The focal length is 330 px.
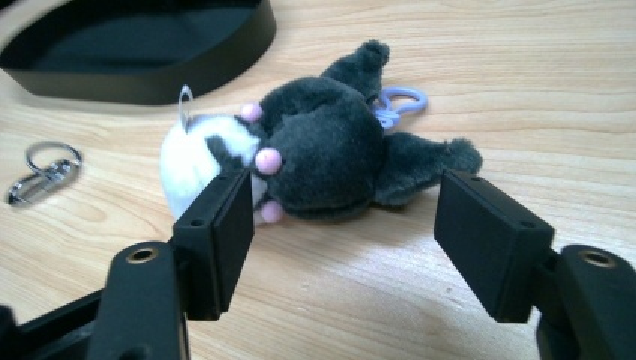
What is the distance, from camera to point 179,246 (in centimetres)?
7.0

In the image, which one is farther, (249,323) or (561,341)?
(249,323)

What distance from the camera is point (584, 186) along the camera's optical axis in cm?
14.2

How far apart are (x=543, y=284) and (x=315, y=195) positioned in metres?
0.087

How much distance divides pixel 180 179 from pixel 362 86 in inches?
3.69

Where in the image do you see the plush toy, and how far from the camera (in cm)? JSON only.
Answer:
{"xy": [314, 155], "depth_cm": 13.5}

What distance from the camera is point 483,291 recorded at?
0.078 meters

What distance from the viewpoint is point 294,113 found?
145 millimetres

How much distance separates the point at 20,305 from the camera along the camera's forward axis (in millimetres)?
166

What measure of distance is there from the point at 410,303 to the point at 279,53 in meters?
0.212

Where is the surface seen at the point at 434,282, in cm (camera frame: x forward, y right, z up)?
(13.1, 4.7, -4.2)

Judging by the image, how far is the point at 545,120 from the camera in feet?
0.550

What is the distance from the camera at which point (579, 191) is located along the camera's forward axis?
0.141 metres

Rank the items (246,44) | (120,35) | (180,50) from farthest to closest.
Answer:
(120,35) → (180,50) → (246,44)

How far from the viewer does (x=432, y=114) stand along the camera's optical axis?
18.7 centimetres

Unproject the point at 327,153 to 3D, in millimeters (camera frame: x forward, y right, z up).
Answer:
(135, 4, 11)

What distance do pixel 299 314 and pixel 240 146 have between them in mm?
75

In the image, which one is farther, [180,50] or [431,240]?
[180,50]
